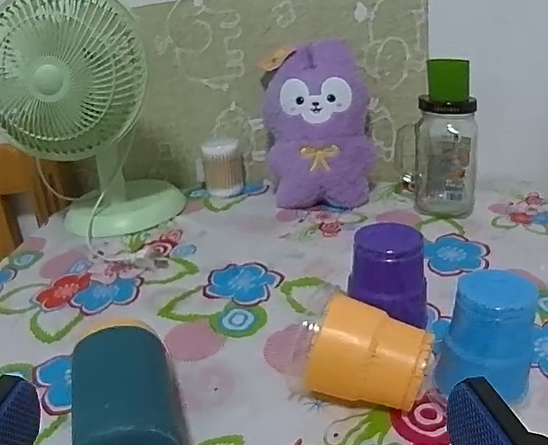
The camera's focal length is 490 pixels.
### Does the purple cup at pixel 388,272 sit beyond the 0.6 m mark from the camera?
no

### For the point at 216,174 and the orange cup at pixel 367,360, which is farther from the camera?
the point at 216,174

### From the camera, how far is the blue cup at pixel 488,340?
0.266 m

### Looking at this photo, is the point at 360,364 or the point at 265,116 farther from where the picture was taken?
the point at 265,116

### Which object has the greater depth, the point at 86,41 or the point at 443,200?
the point at 443,200

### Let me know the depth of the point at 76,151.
0.552 m

